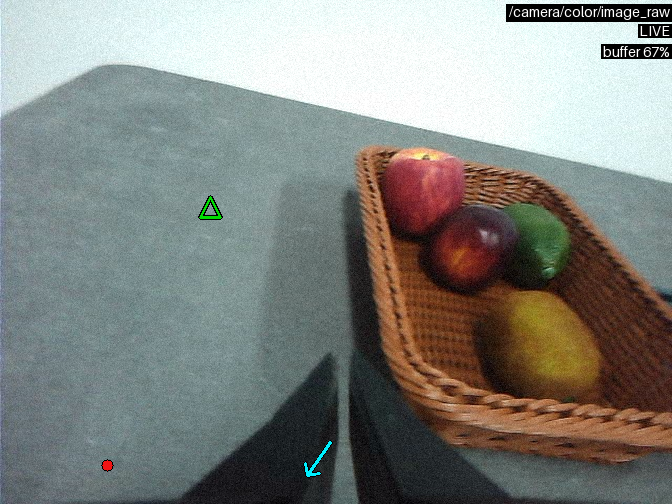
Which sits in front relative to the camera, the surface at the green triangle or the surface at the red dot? That would be the surface at the red dot.
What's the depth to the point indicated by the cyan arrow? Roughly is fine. The depth is 80 mm.
